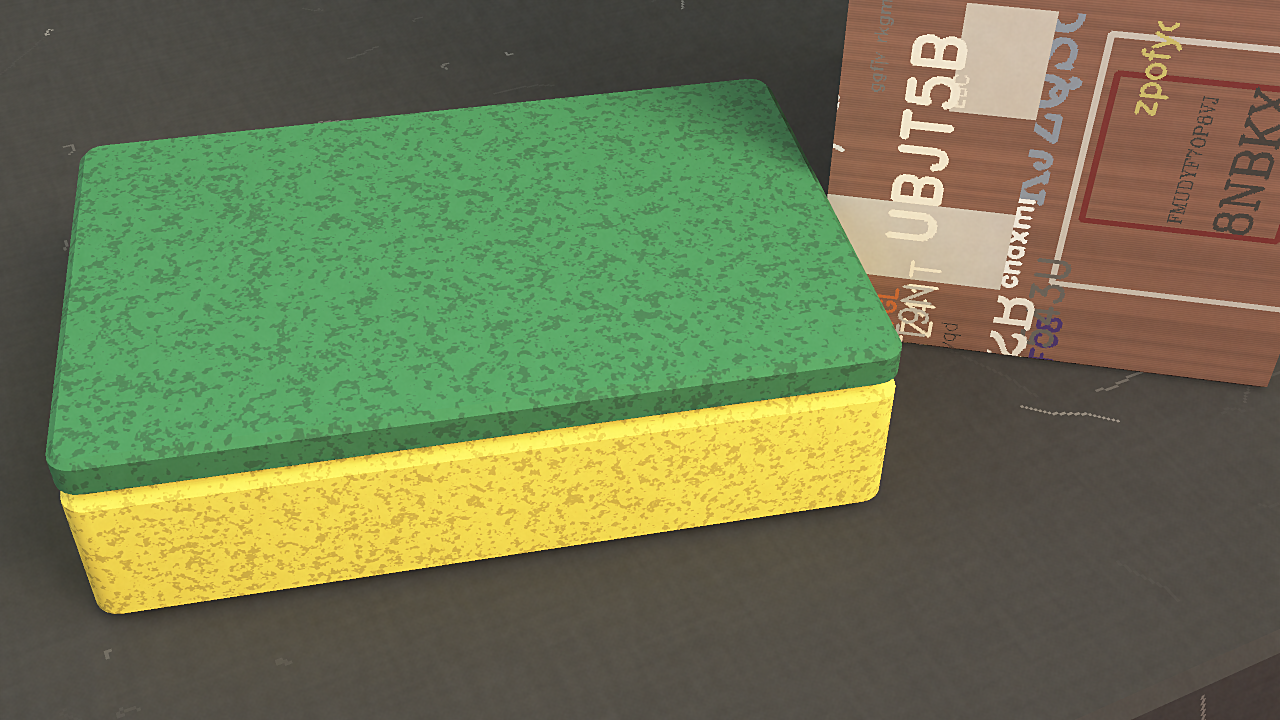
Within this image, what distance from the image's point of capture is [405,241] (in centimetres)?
20.7

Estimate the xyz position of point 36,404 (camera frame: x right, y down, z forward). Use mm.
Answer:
(-89, 7, 224)

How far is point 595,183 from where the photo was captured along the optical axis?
217 mm

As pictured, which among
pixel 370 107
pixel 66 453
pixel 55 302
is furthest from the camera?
pixel 370 107

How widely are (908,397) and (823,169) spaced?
60 mm

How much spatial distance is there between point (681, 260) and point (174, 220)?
70 millimetres

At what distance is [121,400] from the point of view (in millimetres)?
182

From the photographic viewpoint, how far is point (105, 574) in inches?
7.36

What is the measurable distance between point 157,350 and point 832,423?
0.09 metres

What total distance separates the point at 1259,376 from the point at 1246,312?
0.041 ft

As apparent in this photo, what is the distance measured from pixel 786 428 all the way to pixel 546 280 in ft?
0.12

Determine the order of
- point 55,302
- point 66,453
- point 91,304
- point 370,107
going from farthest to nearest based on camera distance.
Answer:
1. point 370,107
2. point 55,302
3. point 91,304
4. point 66,453

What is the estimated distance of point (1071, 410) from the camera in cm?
22.5

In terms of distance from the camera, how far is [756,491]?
7.95 inches

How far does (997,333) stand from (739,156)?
4.8 centimetres

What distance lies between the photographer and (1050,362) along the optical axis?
23.3 cm

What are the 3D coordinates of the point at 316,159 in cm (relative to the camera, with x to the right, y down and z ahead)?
(-4.7, -2.9, 22.1)

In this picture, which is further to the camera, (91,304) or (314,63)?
(314,63)

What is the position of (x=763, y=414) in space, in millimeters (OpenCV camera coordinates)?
(16, 7, 193)

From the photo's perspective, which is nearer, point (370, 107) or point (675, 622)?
point (675, 622)

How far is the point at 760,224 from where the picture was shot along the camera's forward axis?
0.21m

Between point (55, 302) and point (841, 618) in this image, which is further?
point (55, 302)

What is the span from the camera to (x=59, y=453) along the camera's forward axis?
176mm
